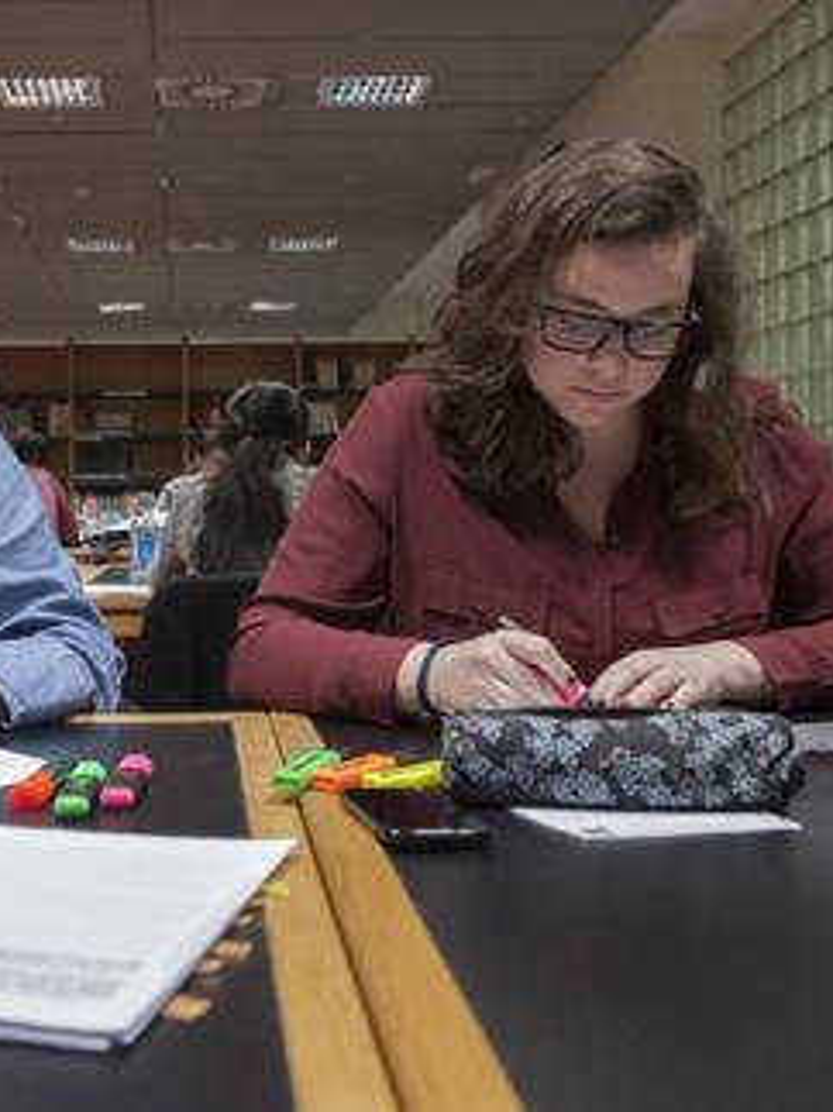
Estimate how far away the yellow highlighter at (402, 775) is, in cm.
95.8
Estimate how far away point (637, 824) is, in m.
0.86
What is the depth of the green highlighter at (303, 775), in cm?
97.2
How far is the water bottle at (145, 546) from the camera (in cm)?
428.5
